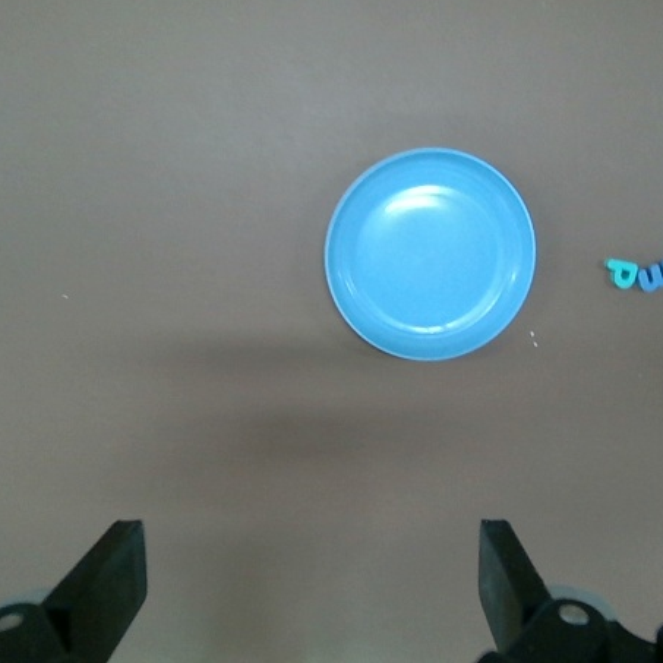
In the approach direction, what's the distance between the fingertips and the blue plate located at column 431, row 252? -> 39.0cm.
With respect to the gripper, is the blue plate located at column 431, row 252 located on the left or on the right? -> Right.
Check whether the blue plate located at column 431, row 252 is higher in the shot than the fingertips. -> Yes.
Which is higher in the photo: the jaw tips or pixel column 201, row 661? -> The jaw tips.
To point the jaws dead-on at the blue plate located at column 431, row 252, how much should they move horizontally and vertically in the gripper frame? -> 8.7cm right; 9.2cm up.
